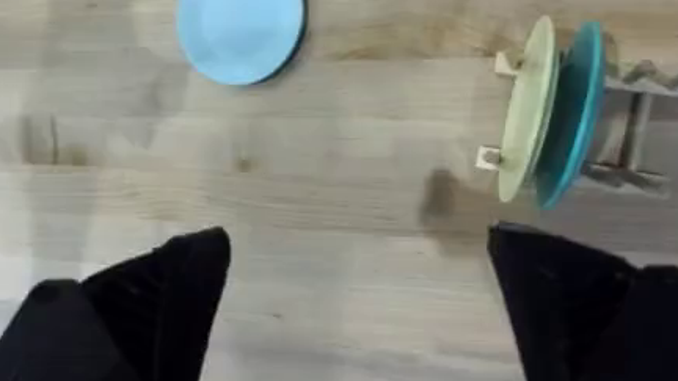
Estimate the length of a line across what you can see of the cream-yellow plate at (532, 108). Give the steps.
Real size ~ 10.4 cm
Opposite edges: (505, 200), (552, 21)
Size in pixels = sqrt((552 - 505)**2 + (200 - 21)**2) = 185 px
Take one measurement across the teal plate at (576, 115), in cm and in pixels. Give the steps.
Real size ~ 9.9 cm
Opposite edges: (553, 204), (598, 24)
Size in pixels = sqrt((598 - 553)**2 + (204 - 24)**2) = 186 px
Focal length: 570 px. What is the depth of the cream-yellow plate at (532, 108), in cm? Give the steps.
Depth = focal length * real size / size in pixels = 570 * 10.4 / 185 = 32.0 cm
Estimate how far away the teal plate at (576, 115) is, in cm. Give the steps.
Depth = focal length * real size / size in pixels = 570 * 9.9 / 186 = 30.3 cm
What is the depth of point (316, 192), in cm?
46.6
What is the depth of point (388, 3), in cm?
43.8
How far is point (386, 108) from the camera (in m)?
0.44
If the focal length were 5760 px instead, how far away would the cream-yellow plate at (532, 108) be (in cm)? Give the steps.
Depth = focal length * real size / size in pixels = 5760 * 10.4 / 185 = 323.8 cm
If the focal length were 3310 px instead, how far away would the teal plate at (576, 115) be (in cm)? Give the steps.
Depth = focal length * real size / size in pixels = 3310 * 9.9 / 186 = 176.2 cm
